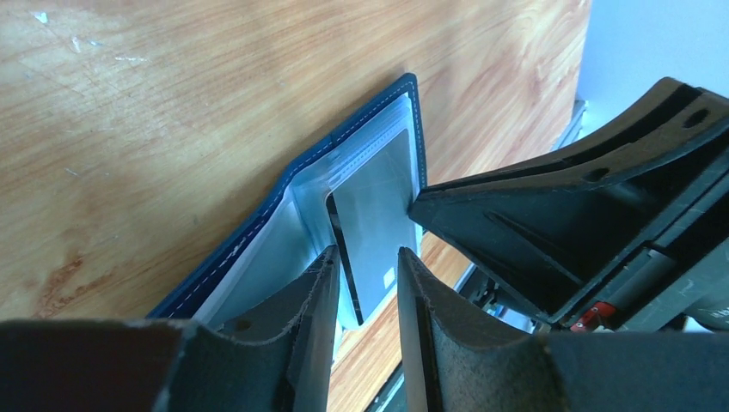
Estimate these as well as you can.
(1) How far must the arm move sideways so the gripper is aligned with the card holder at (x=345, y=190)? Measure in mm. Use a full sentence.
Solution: Taken left-right from the claw, the card holder is located 9 mm left.
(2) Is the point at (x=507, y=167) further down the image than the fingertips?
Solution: No.
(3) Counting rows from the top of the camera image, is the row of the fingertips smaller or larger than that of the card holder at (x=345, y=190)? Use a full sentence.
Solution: The row number is larger for the fingertips.
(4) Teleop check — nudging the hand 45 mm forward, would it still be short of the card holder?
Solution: No
